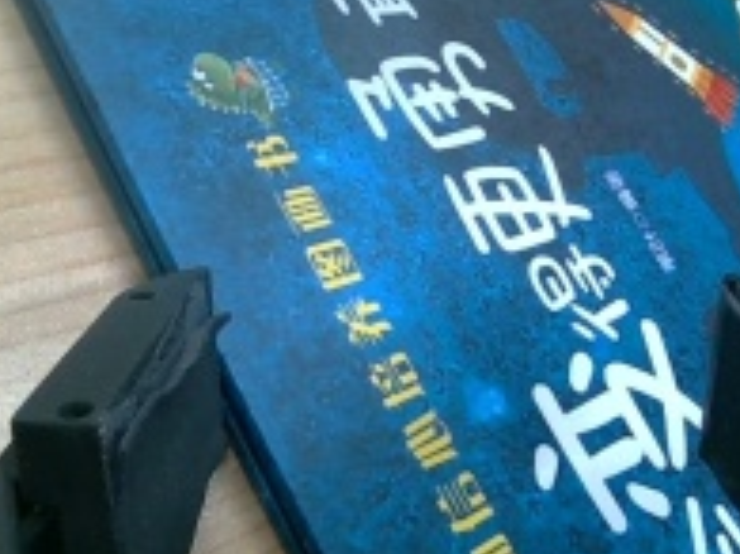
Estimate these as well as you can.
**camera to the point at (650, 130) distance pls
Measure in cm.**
17.8 centimeters

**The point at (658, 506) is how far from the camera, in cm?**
11.2 centimeters

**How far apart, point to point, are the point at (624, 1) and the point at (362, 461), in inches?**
5.9 inches

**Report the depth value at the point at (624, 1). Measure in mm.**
203 millimeters

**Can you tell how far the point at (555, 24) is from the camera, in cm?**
18.0 centimeters

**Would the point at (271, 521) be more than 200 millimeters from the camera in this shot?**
no

